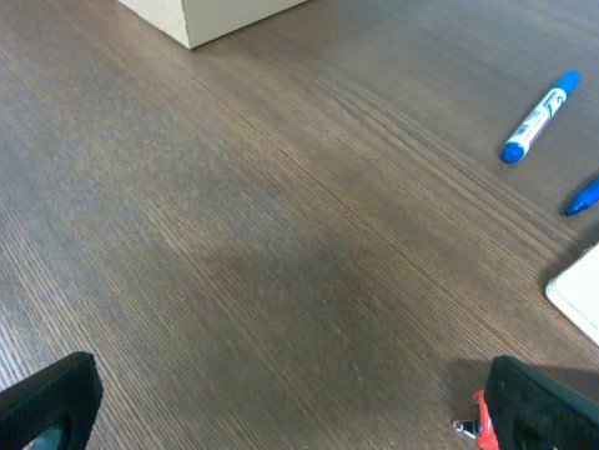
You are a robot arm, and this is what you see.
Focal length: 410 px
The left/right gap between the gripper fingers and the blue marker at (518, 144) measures 160mm right.
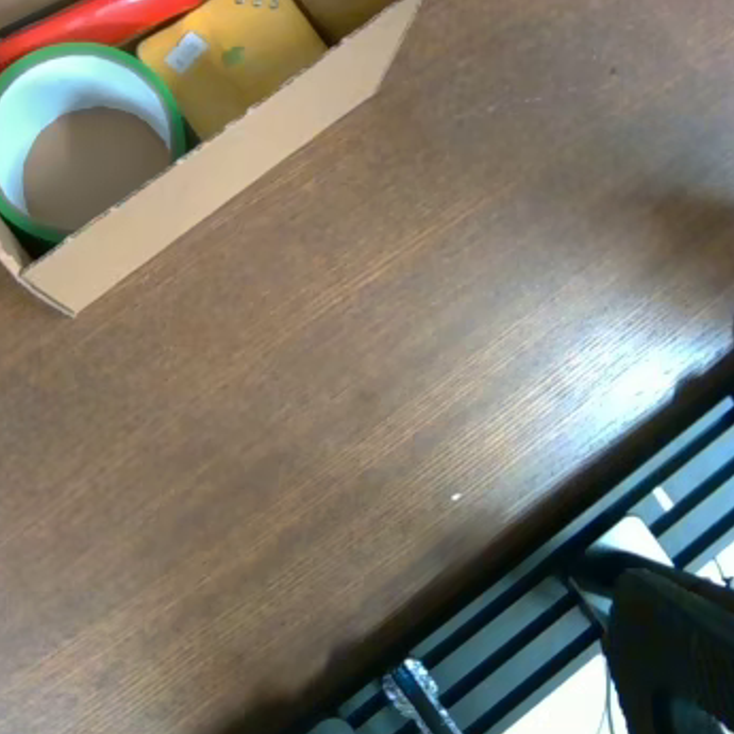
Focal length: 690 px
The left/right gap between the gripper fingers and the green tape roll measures 92mm left.
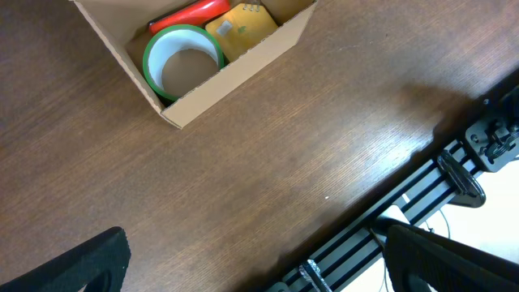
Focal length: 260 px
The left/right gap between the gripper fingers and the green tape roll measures 92mm left.
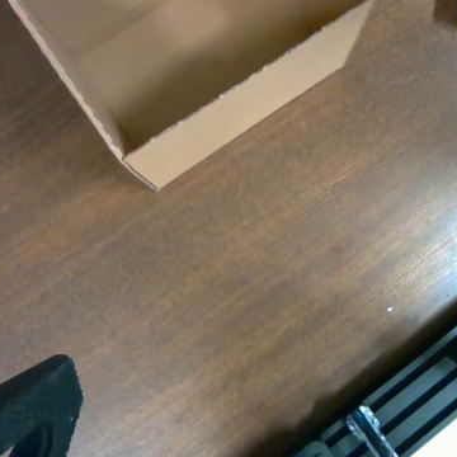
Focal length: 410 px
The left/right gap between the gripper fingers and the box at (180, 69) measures 88mm left.
